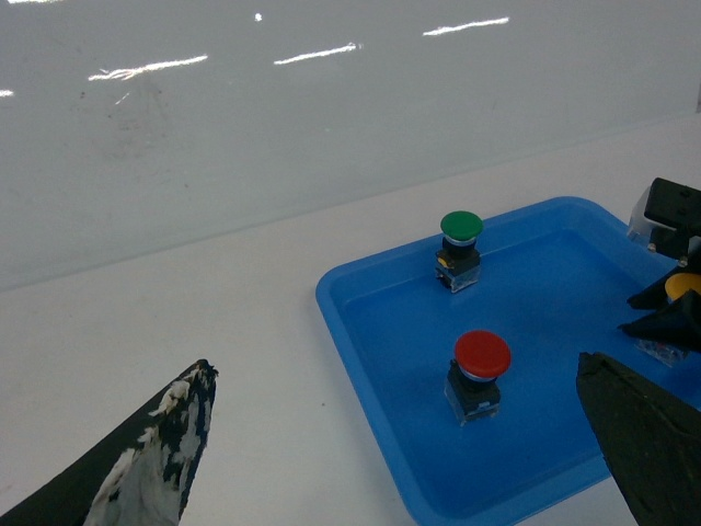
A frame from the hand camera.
more remote of pixel column 589, row 63 and pixel column 311, row 250 - Pixel column 589, row 63.
Euclidean distance the yellow button near column 685, row 287 to pixel column 77, row 242 - 613 millimeters.
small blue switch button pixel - Not found.
